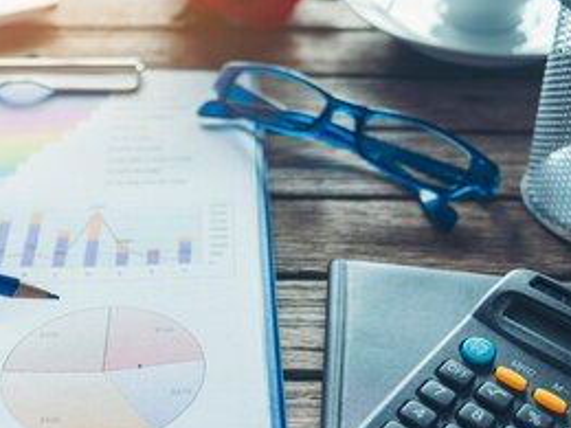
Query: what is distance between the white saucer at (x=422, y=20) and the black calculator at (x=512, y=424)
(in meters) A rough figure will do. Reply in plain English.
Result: Straight-line distance, the white saucer at (x=422, y=20) to the black calculator at (x=512, y=424): 0.30 meters.
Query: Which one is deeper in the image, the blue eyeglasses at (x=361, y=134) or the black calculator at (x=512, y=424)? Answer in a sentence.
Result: Of the black calculator at (x=512, y=424) and the blue eyeglasses at (x=361, y=134), the one farther from the camera is the blue eyeglasses.
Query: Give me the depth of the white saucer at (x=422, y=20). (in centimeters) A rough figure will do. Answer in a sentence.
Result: The depth of the white saucer at (x=422, y=20) is 80 centimeters.
